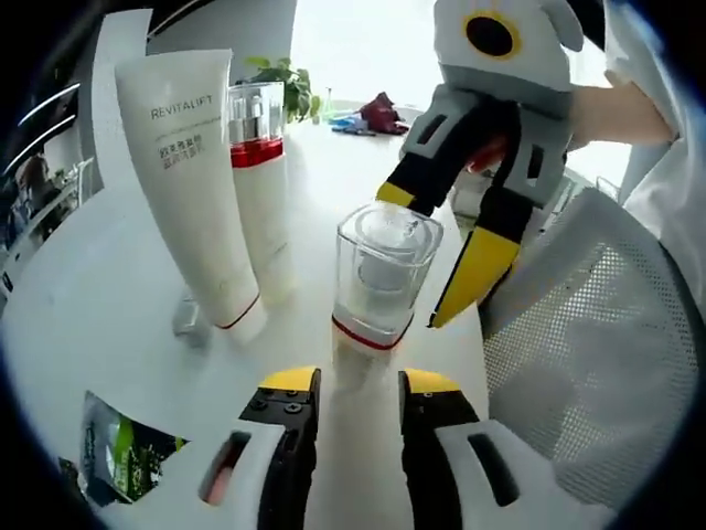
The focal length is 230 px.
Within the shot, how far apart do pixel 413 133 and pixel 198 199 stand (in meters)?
0.116

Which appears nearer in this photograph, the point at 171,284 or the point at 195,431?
the point at 195,431

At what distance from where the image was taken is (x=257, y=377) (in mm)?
139

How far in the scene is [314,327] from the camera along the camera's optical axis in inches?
6.99

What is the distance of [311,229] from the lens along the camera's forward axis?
0.926 ft

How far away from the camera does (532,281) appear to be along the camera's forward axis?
17.1 cm

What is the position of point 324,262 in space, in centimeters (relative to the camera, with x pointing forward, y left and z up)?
(23.8, 3.4, 0.2)

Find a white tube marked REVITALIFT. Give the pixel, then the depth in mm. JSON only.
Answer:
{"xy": [193, 189], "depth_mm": 80}

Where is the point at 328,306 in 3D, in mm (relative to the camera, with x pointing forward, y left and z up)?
(194, 25, -36)

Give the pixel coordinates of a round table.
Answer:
(99, 321)

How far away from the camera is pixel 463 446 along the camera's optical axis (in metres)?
0.044

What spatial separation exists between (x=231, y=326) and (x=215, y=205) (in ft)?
0.267

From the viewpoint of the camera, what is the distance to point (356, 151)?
0.607 metres

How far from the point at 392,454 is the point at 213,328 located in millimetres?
163

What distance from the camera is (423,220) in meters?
0.087

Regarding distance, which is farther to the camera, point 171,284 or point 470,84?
point 171,284

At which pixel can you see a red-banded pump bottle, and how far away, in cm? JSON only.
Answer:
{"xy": [259, 182], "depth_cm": 12.1}

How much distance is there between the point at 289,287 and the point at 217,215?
4.37 inches

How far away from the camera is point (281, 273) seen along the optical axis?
178mm

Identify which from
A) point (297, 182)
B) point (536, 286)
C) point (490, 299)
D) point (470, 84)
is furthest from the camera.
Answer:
point (297, 182)

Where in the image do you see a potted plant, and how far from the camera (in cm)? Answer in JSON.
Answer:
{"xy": [289, 85], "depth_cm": 61.5}
